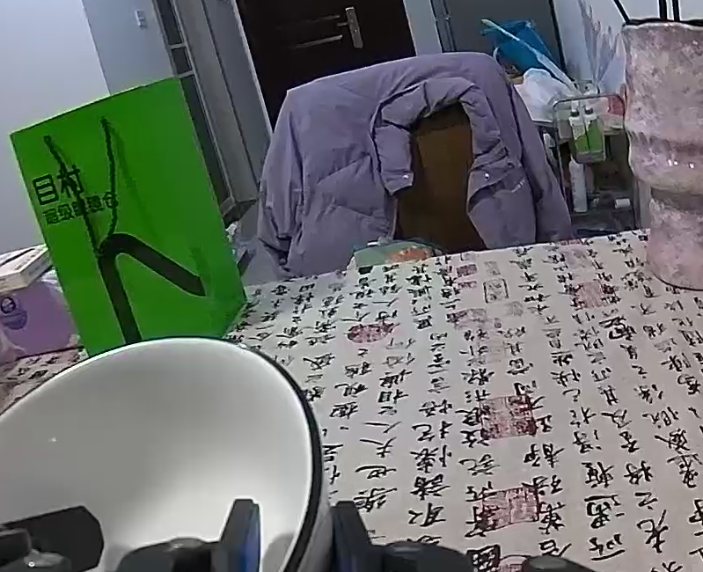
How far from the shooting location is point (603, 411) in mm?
437

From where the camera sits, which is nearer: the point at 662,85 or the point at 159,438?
the point at 159,438

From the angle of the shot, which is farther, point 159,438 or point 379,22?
point 379,22

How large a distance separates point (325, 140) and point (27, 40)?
7.149ft

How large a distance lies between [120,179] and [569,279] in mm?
465

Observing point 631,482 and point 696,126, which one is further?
point 696,126

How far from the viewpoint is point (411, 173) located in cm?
127.4

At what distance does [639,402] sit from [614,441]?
0.049m

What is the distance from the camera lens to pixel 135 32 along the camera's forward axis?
3.129 metres

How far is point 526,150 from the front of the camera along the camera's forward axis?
4.113ft

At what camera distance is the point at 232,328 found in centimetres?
70.2

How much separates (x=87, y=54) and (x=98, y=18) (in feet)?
0.701

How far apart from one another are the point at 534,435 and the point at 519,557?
0.380 ft

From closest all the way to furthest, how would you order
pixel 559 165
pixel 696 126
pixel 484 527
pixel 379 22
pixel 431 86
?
pixel 484 527, pixel 696 126, pixel 431 86, pixel 559 165, pixel 379 22

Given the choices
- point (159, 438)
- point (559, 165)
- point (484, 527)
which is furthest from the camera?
point (559, 165)

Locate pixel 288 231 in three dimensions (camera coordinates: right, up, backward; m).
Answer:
(-0.130, 0.112, -1.352)

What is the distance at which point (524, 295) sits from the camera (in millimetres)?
634

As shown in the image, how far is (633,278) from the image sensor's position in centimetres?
60.7

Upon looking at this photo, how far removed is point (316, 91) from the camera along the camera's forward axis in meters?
1.309

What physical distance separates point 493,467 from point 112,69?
2.923 meters

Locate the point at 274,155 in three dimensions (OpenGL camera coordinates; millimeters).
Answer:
(-157, 273, -1342)

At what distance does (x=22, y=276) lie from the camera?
0.707 meters

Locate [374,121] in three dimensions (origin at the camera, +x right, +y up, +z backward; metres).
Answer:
(0.049, 0.328, -1.282)
